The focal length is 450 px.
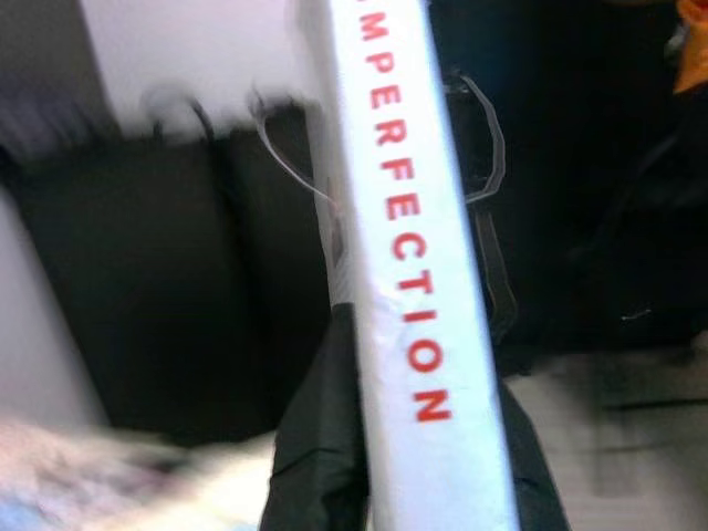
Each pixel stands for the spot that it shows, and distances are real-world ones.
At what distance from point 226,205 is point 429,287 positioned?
2.791ft

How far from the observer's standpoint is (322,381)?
75mm

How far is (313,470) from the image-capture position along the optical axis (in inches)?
2.65

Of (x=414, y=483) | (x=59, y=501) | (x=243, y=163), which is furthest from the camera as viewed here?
(x=243, y=163)

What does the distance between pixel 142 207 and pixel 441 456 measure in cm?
94.4

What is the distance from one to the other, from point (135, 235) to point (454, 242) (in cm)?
95.9

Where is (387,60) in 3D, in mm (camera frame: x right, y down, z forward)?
(5, -32, 69)

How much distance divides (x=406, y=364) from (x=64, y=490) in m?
0.560

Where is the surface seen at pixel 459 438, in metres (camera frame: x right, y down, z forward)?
(0.014, 0.023, 0.061)

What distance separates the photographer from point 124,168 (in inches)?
34.34

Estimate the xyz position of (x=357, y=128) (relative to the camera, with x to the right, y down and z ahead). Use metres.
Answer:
(0.000, -0.021, 0.068)

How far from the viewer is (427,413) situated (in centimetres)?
6.2

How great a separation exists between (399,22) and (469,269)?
41 mm

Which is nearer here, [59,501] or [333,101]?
[333,101]

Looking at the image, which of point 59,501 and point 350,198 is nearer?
point 350,198

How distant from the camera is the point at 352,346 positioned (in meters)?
0.077

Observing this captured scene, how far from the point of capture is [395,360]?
64 mm

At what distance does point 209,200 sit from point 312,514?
860 mm

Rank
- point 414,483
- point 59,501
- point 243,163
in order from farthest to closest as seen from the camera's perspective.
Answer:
point 243,163 → point 59,501 → point 414,483

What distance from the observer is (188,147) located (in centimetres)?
84.3

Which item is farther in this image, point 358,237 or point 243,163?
point 243,163

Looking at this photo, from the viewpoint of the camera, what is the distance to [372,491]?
0.067 meters

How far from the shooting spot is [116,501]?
0.435 m
